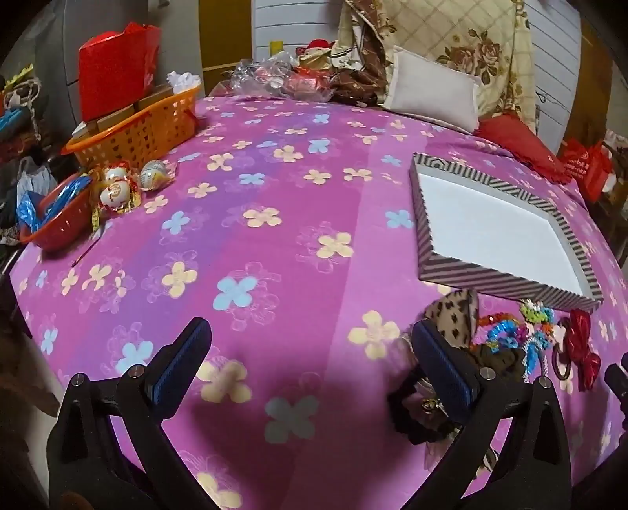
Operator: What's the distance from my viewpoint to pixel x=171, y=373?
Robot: 7 centimetres
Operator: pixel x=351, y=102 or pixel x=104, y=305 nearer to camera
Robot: Pixel x=104, y=305
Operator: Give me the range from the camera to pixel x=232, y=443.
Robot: 12 centimetres
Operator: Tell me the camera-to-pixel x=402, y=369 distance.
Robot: 16 centimetres
